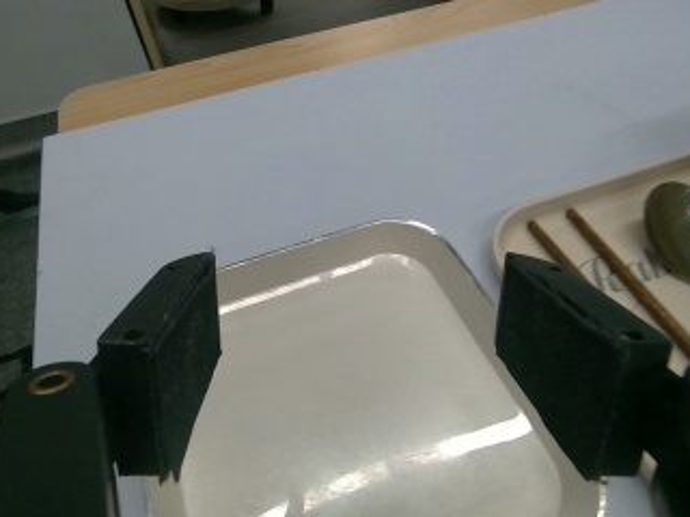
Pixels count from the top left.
| true distance point (195,160) to point (311,330) | 6 inches |
| sensor-to-point (619,20) distance | 15 inches |
| front-most of point (195,160), point (1,373) | point (195,160) |
| point (311,330) depth (from camera) | 8 inches |
| 3D dist point (688,113) to point (1,373) | 43 inches |
